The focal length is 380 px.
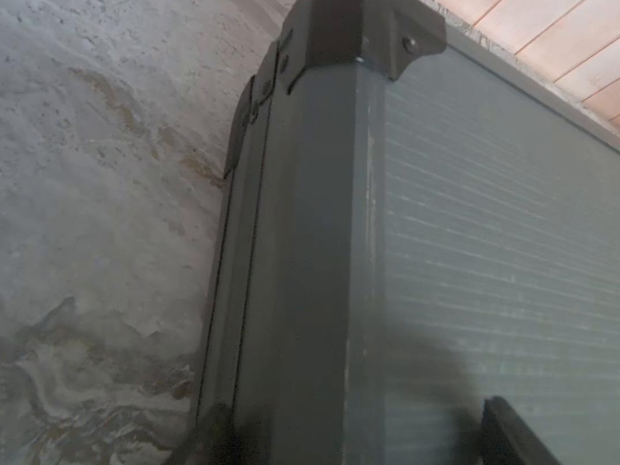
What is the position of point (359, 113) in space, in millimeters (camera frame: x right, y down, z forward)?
(13, -28, 93)

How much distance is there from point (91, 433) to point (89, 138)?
10.2 cm

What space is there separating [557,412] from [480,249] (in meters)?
0.05

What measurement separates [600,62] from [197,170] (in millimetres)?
433

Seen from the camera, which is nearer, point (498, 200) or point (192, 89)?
point (498, 200)

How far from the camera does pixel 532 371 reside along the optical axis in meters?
0.10

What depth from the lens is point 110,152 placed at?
0.555 feet

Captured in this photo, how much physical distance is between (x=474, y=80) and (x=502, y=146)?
24mm

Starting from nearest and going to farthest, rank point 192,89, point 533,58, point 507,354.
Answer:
1. point 507,354
2. point 192,89
3. point 533,58

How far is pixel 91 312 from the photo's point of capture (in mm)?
154

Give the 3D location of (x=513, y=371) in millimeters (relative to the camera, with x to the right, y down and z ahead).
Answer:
(54, 34, 98)

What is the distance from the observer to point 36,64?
6.48 inches

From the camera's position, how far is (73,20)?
6.88 inches

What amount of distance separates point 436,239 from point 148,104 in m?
0.15

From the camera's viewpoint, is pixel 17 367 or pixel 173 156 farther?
pixel 173 156

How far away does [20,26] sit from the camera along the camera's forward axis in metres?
0.17

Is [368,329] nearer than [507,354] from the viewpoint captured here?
Yes

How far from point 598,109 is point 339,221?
0.52 metres

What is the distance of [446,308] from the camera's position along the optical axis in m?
0.09

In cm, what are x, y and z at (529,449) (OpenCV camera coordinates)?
(4.3, 3.9, 7.3)

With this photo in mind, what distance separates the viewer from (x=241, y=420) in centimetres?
9.1

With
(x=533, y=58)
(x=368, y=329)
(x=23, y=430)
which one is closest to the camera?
(x=368, y=329)

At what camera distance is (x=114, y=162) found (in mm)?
169
